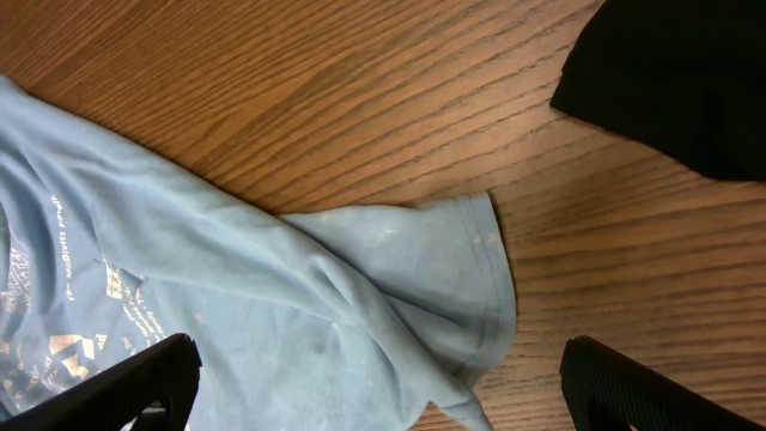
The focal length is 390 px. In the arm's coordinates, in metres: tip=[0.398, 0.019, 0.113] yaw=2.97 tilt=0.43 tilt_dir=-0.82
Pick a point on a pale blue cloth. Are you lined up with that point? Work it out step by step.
Pale blue cloth: at (341, 305)
Going straight down, the gripper lands at: (458, 243)
Offset right in the picture ≈ -0.069 m
Offset up in the picture ≈ -0.046 m
Picture right, in the arm's axes = (cos(yaw), sin(yaw)) = (cos(2.97), sin(2.97)) = (-0.985, 0.171)
Picture up, in the arm's axes = (-sin(yaw), cos(yaw)) = (-0.171, -0.985)
Move = offset right * picture right + offset up * picture up = -0.069 * (-0.985, 0.171) + (-0.046) * (-0.171, -0.985) = (0.076, 0.034) m
New position = tip + move = (0.398, 0.019) + (0.076, 0.034) = (0.474, 0.053) m
Distance to move = sqrt(0.076^2 + 0.034^2) = 0.083 m
Lined up (within 0.02 m)? 0.083 >= 0.02, so no
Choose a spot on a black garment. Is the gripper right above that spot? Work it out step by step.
Black garment: at (663, 82)
Going straight down, the gripper lands at: (458, 243)
Offset right in the picture ≈ 0.081 m
Offset up in the picture ≈ 0.077 m
Picture right, in the arm's axes = (cos(yaw), sin(yaw)) = (cos(2.97), sin(2.97)) = (-0.985, 0.171)
Picture up, in the arm's axes = (-sin(yaw), cos(yaw)) = (-0.171, -0.985)
Move = offset right * picture right + offset up * picture up = 0.081 * (-0.985, 0.171) + 0.077 * (-0.171, -0.985) = (-0.093, -0.062) m
New position = tip + move = (0.398, 0.019) + (-0.093, -0.062) = (0.305, -0.043) m
Distance to move = sqrt((-0.093)^2 + (-0.062)^2) = 0.112 m
Lined up (within 0.02 m)? 0.112 >= 0.02, so no
